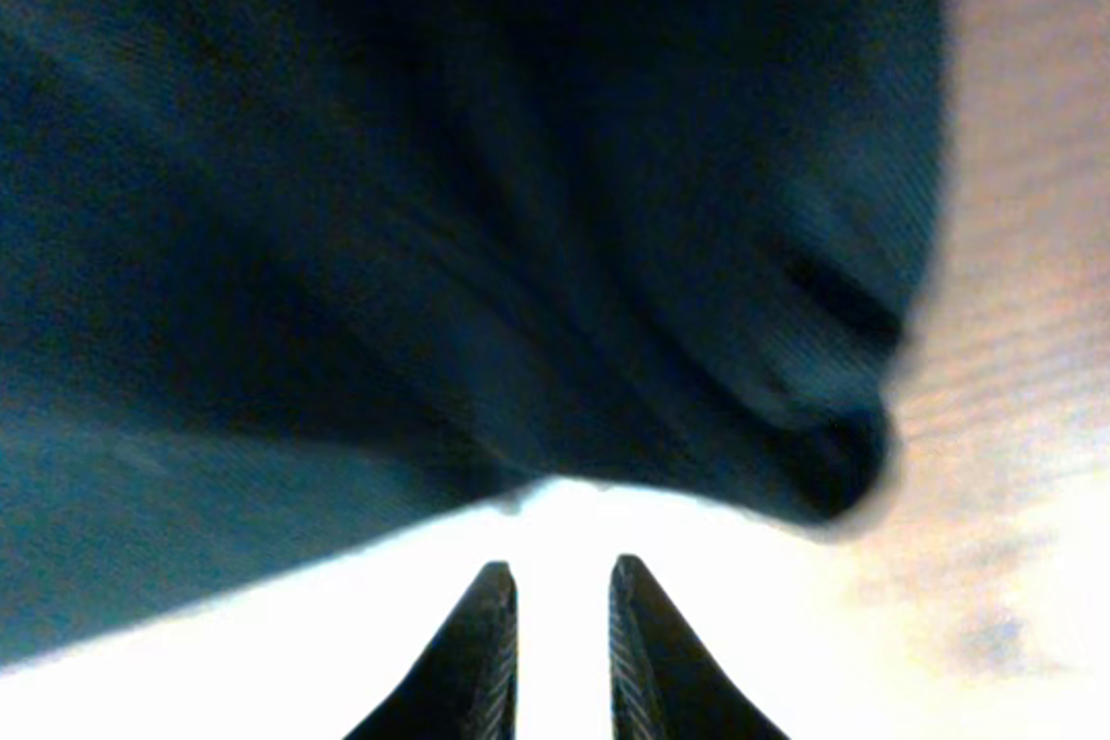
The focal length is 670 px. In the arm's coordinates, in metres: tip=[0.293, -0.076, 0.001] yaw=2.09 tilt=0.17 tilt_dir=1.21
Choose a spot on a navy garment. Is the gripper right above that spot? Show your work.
Navy garment: pixel (364, 257)
Where the gripper would land: (546, 527)
Gap right in the image ≈ -0.022 m
Gap up in the image ≈ 0.046 m
Image right, in the arm's axes = (cos(yaw), sin(yaw)) = (cos(2.09), sin(2.09)) = (-0.496, 0.868)
Image up, in the arm's axes = (-sin(yaw), cos(yaw)) = (-0.868, -0.496)
Move = gap right × image right + gap up × image up = -0.022 × (-0.496, 0.868) + 0.046 × (-0.868, -0.496) = (-0.029, -0.042) m
Goal = tip + move = (0.293, -0.076) + (-0.029, -0.042) = (0.264, -0.118) m
Length of the move = √((-0.029)² + (-0.042)²) = 0.051 m
Lined up (within 0.02 m)? 0.051 ≥ 0.02, so no
